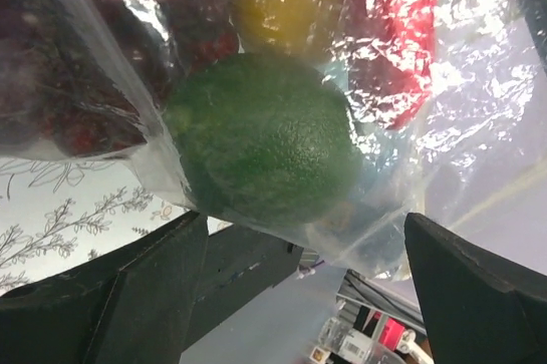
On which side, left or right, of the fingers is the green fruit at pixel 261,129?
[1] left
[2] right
[1] left
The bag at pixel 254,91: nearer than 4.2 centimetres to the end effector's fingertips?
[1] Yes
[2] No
[2] No
